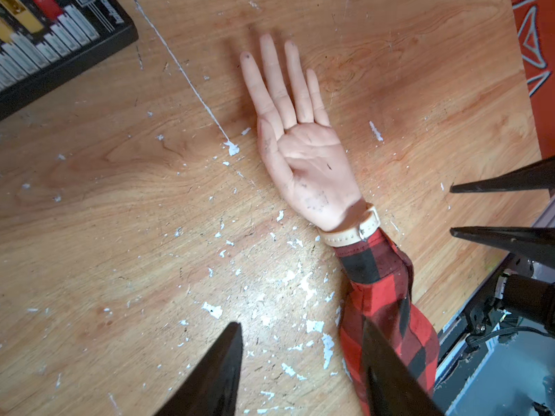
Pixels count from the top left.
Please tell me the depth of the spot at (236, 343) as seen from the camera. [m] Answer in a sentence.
Looking through the camera, the spot at (236, 343) is about 0.093 metres away.
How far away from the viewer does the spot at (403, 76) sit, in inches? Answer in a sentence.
From the viewpoint of this photo, the spot at (403, 76) is 11.2 inches away.
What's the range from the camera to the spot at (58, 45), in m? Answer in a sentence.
Relative to the camera, the spot at (58, 45) sits at a depth of 0.165 metres.
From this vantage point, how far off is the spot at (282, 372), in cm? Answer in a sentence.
The range from the camera to the spot at (282, 372) is 25.1 centimetres.
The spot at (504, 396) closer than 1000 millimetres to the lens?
Yes.
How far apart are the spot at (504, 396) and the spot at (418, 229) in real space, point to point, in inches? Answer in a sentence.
The real-world distance between the spot at (504, 396) and the spot at (418, 229) is approximately 15.3 inches.
